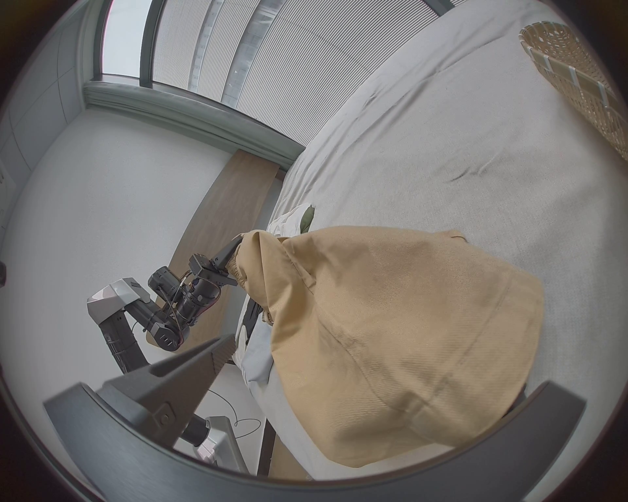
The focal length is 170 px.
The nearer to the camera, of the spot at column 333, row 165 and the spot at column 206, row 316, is the spot at column 333, row 165.
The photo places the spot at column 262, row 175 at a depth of 124.5cm.
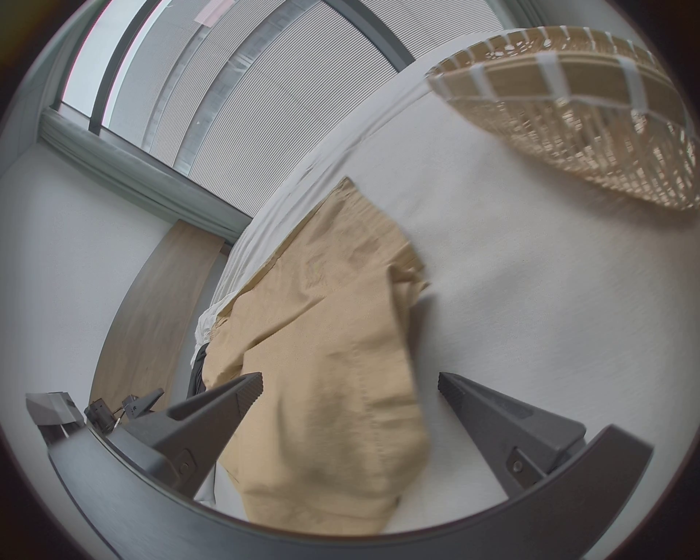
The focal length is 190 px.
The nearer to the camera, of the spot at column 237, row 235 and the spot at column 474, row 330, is the spot at column 474, row 330.
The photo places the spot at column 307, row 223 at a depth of 32.0cm.
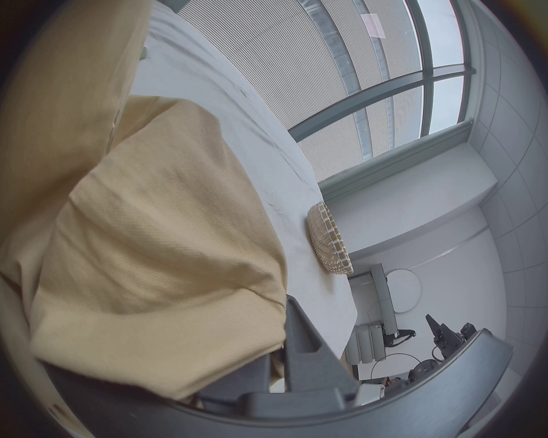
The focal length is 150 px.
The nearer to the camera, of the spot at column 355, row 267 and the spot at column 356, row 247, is the spot at column 356, row 247.
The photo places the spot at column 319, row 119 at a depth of 111.9cm.
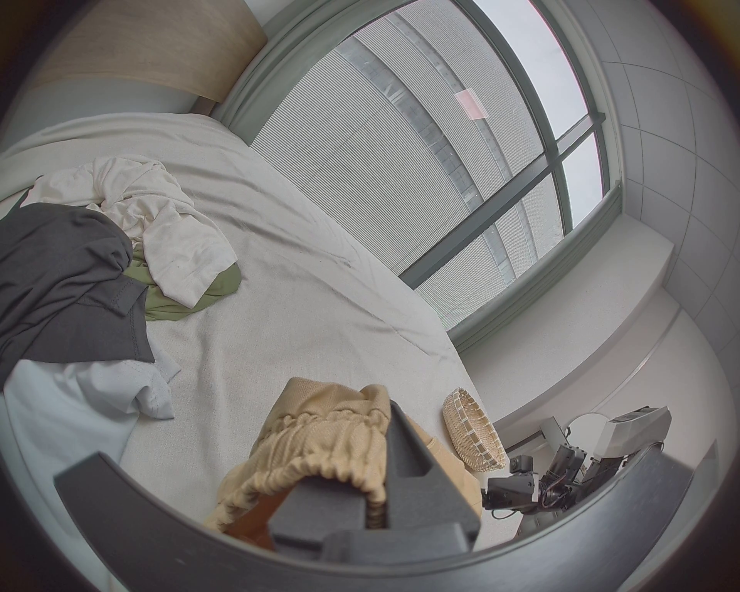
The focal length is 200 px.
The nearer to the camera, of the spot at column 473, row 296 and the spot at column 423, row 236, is the spot at column 423, row 236.
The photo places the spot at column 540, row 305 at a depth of 160.5cm.
